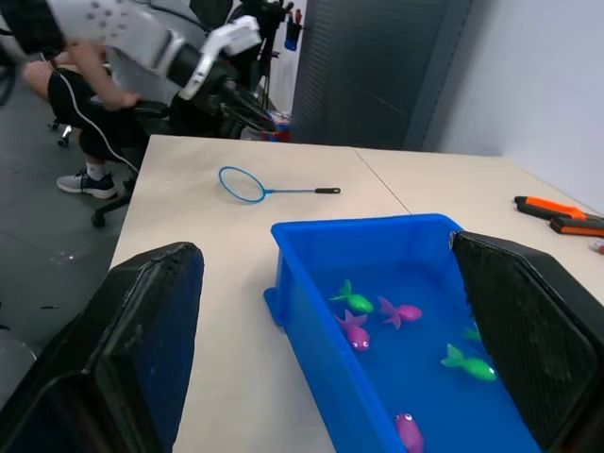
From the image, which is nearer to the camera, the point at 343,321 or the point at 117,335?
the point at 117,335

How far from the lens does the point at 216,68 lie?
0.437 metres

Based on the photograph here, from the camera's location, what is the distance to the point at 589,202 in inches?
27.35

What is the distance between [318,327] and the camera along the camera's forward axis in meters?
0.247

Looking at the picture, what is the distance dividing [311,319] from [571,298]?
21.2 centimetres

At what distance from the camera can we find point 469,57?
92.2 cm

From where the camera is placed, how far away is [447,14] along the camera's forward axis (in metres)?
0.894

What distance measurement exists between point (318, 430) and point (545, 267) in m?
0.229

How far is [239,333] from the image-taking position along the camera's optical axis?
308mm

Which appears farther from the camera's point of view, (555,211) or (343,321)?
(555,211)

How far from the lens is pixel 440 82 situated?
3.218 ft

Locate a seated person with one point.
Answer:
(79, 81)

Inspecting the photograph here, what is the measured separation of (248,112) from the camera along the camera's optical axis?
45.7 cm

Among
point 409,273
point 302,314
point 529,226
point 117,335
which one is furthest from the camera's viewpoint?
point 529,226

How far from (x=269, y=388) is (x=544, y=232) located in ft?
1.696

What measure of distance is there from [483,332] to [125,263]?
81 millimetres

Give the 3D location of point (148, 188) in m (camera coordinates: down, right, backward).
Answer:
(-0.048, -0.206, -0.492)

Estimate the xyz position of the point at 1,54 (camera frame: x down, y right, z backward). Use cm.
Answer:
(-16.9, -30.0, -36.2)
